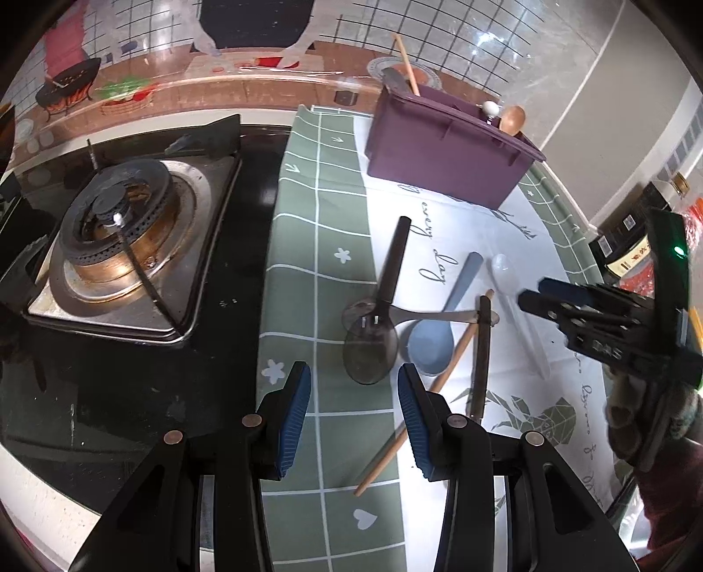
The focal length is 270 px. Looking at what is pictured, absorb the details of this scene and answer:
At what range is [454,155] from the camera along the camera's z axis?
242 mm

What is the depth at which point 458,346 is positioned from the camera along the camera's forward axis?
19.6 centimetres

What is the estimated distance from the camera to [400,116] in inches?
8.16

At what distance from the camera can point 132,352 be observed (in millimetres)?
129

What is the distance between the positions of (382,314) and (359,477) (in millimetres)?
111

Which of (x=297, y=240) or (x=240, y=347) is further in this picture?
(x=297, y=240)

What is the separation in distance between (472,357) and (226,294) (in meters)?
0.186

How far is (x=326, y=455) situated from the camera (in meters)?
0.137

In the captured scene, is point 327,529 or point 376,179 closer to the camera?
point 327,529

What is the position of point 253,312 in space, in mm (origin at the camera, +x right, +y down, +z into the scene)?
(-64, 9, 166)

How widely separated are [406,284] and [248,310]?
0.122 metres

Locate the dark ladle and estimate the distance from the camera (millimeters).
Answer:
(374,339), 179 millimeters

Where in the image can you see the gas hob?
[119, 247]

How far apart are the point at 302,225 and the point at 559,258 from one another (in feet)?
1.183

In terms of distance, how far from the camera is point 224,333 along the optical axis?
0.154m

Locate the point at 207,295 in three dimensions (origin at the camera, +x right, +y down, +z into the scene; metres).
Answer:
(-0.098, -0.001, 0.163)

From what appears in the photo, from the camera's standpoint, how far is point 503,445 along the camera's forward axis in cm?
6.4

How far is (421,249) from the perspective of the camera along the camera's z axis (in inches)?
9.34

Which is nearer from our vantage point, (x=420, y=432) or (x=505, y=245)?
(x=420, y=432)
